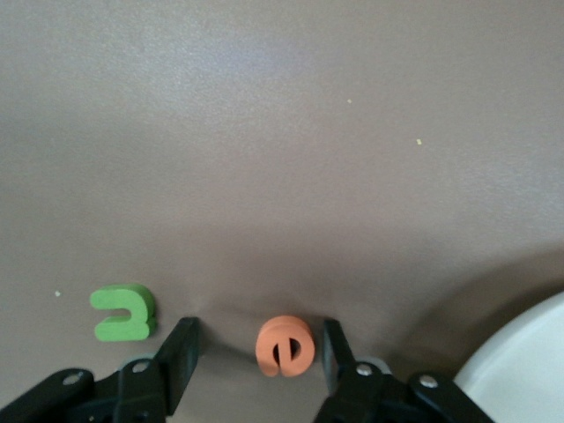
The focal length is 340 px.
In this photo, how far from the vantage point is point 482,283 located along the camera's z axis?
0.15 m

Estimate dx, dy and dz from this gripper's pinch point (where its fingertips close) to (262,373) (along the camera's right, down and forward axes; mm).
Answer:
(1, 13, -10)

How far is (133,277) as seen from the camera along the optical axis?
0.15 metres

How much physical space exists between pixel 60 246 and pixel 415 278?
0.512ft

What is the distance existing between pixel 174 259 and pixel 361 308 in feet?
0.28

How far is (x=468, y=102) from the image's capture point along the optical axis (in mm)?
140

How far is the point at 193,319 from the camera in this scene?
5.97 inches

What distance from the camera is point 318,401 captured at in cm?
15.5

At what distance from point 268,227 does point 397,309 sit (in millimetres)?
67

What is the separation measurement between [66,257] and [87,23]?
0.10 metres

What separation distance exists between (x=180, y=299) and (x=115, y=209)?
48mm

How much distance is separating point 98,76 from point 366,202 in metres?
0.12

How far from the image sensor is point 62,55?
0.14 meters

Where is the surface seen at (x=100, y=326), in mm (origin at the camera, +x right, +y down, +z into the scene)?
(-79, 49, 145)

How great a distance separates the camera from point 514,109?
0.460 ft

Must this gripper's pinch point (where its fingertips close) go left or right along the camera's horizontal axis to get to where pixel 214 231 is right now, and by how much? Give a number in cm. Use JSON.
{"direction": "left", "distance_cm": 1.9}

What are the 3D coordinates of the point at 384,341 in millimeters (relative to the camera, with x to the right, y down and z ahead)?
(45, 57, 151)

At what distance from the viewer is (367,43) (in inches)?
5.43

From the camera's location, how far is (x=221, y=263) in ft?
0.49

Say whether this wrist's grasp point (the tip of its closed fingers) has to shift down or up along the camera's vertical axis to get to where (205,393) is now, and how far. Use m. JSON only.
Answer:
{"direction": "down", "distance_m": 0.023}

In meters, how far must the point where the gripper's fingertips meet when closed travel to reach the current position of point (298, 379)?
0.03

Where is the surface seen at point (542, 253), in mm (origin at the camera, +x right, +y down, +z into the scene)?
(112, 17, 146)
